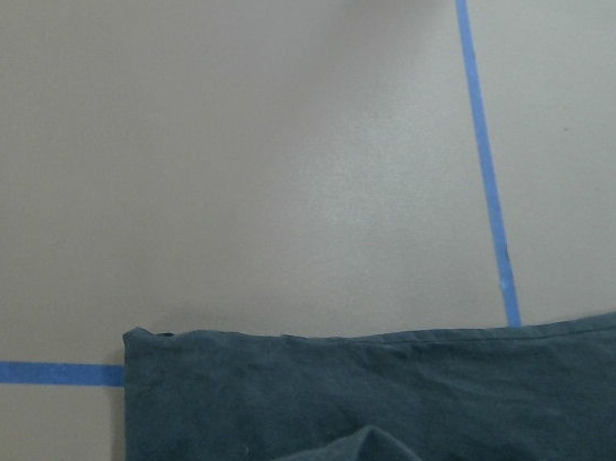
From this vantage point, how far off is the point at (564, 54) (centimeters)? 42.5 centimeters.
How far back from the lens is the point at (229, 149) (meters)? 0.313 meters.
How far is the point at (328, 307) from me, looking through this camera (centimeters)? 29.4 centimeters.
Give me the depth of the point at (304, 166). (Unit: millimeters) 323 millimeters.
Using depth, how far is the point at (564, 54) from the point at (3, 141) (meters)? 0.413 meters.
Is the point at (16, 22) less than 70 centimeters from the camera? Yes.
